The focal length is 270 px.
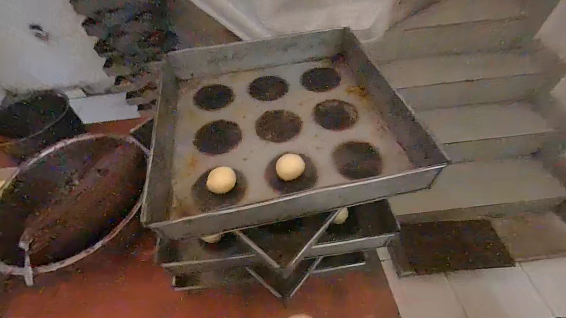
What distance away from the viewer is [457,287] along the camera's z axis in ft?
4.527

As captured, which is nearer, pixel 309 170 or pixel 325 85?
pixel 309 170

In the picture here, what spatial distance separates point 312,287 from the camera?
60.8 cm

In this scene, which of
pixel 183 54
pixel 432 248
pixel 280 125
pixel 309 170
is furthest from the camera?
pixel 432 248

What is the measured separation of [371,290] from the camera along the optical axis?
59.1cm

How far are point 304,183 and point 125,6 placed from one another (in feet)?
3.993

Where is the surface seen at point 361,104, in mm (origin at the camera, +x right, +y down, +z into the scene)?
(159, -111, 547)

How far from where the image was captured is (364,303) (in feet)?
1.916

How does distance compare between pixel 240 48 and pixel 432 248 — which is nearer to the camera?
pixel 240 48

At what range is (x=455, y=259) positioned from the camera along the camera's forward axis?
1403 millimetres

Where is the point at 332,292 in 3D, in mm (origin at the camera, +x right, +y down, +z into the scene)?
(110, 298, 606)

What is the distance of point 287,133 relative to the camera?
513mm

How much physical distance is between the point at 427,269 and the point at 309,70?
1.423 m

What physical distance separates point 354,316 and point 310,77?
20.86 inches

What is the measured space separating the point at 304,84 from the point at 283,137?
0.541 ft

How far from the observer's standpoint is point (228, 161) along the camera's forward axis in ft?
1.549

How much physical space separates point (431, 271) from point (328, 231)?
133.0cm

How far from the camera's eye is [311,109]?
1.815ft

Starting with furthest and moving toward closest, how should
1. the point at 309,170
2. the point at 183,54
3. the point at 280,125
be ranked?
the point at 183,54 → the point at 280,125 → the point at 309,170

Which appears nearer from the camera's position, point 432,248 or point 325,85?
point 325,85

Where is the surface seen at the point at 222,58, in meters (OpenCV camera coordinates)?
(-0.137, -0.229, 0.611)

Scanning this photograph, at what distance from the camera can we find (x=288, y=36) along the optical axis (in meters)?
0.635

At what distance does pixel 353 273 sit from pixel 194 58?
59.7 cm
